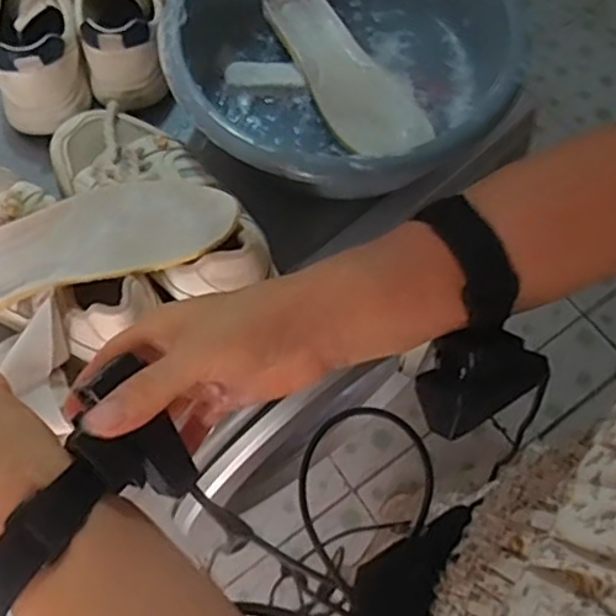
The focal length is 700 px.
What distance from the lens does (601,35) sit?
1.768 metres

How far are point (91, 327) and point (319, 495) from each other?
0.961 m

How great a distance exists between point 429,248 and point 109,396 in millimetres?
169

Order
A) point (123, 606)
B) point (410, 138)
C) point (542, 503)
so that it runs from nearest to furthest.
1. point (123, 606)
2. point (542, 503)
3. point (410, 138)

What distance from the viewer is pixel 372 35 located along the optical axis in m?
0.657

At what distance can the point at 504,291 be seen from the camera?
14.04 inches

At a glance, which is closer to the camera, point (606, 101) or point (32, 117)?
point (32, 117)

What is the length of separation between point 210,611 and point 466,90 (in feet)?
1.632

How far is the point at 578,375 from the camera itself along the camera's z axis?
1.446 m

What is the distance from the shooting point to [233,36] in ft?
2.183

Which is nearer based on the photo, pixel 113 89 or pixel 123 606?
pixel 123 606

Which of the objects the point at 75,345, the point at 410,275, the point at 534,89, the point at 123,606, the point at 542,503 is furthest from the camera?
the point at 534,89

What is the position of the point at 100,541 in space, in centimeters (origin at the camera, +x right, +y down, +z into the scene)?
(-8.9, 9.9, 31.1)

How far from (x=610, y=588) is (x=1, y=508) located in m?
0.249

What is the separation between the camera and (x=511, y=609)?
305 millimetres

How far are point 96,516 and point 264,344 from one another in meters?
0.105

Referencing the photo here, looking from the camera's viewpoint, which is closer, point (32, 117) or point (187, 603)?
point (187, 603)

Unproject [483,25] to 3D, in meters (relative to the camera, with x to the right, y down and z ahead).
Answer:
(0.172, -0.277, 0.657)

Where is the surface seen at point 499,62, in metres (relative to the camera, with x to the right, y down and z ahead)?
(0.184, -0.236, 0.648)

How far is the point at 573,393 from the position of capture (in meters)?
1.453

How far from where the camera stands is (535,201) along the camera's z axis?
0.366 m

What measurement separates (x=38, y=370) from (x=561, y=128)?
60.18 inches

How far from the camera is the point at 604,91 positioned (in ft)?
5.667
